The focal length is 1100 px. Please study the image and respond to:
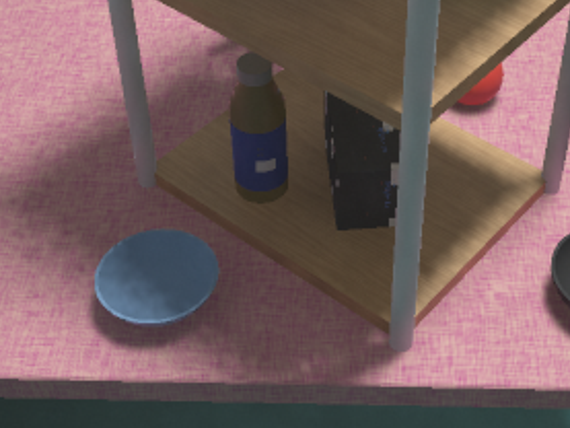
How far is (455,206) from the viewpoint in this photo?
3.255 ft

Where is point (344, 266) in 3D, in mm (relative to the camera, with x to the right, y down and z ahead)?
(51, 45, 948)

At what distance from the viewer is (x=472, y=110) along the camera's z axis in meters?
1.11

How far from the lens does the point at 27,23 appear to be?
1227mm

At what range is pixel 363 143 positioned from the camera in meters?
0.95

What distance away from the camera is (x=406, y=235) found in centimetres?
80.3

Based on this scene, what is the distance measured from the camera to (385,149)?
0.94 meters

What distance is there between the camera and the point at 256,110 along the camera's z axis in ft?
3.04

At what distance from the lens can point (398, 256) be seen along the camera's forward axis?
823 millimetres
